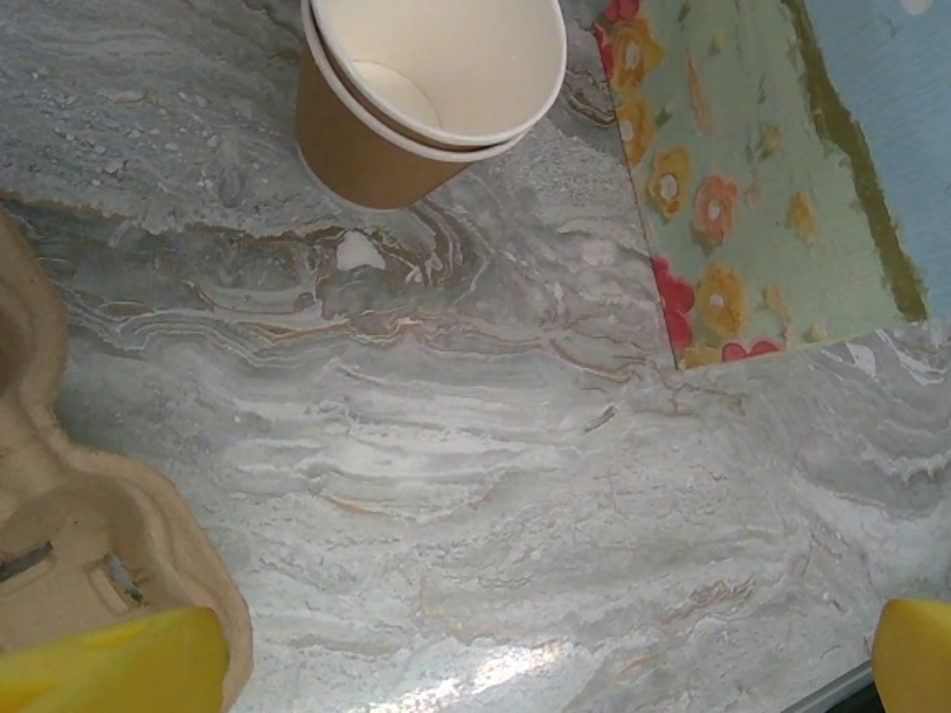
### fingertips—the brown cardboard cup carrier at (104, 548) distance, in inches?
8.1 inches

